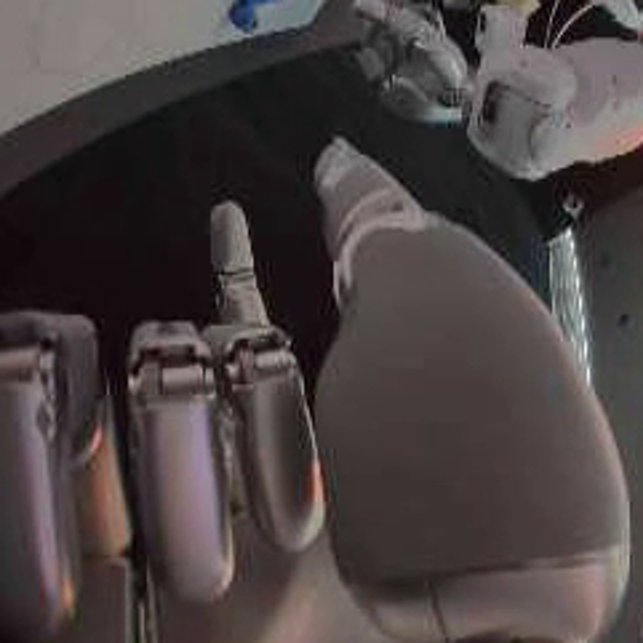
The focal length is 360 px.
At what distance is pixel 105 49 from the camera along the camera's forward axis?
17.2cm

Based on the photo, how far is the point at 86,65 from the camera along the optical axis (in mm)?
169

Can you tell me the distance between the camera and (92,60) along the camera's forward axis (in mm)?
170

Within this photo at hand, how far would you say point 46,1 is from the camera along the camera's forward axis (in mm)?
111

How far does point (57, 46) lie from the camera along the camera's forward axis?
139 mm

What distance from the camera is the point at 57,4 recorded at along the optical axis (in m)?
0.117

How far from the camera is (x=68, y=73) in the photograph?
16.1 cm

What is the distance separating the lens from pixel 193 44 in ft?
0.803

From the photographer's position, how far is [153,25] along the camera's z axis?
0.190 m
